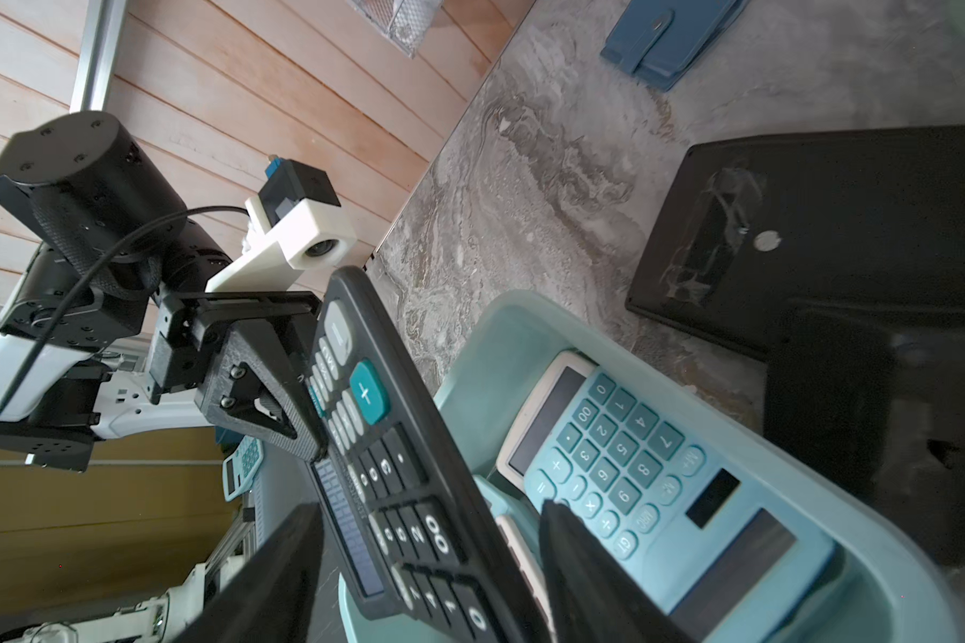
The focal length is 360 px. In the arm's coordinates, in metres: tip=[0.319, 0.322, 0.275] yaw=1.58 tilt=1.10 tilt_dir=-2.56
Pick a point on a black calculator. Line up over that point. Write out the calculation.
Black calculator: pixel (452, 579)
Spot straight below the gripper: (440, 521)
Offset right in the image ~ -0.006 m, ignoring height (the point only appears right of the landing spot because of the viewpoint)
Offset up in the image ~ -0.015 m
Image right, in the arm's axes = (cos(yaw), sin(yaw)) = (cos(1.58), sin(1.58)) = (-0.009, 1.000)
Image up, in the arm's axes = (-sin(yaw), cos(yaw)) = (-1.000, -0.009)
Move = offset right * image right + offset up * image up = -0.006 * (-0.009, 1.000) + (-0.015) * (-1.000, -0.009) = (0.015, -0.006) m
New position = tip + move = (0.319, 0.322) + (0.015, -0.006) = (0.334, 0.316) m
Length of the move = sqrt(0.015**2 + (-0.006)**2) = 0.016 m
Lined up already (within 0.02 m)? 0.016 < 0.02, so yes
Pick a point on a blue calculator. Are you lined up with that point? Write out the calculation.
Blue calculator: pixel (717, 547)
Spot straight below the gripper: (440, 521)
Offset right in the image ~ 0.020 m
Offset up in the image ~ -0.023 m
Image right, in the arm's axes = (cos(yaw), sin(yaw)) = (cos(1.58), sin(1.58)) = (-0.009, 1.000)
Image up, in the arm's axes = (-sin(yaw), cos(yaw)) = (-1.000, -0.009)
Move = offset right * image right + offset up * image up = 0.020 * (-0.009, 1.000) + (-0.023) * (-1.000, -0.009) = (0.023, 0.020) m
New position = tip + move = (0.319, 0.322) + (0.023, 0.020) = (0.342, 0.342) m
Length of the move = sqrt(0.023**2 + 0.020**2) = 0.030 m
Lined up (within 0.02 m)? 0.030 >= 0.02, so no
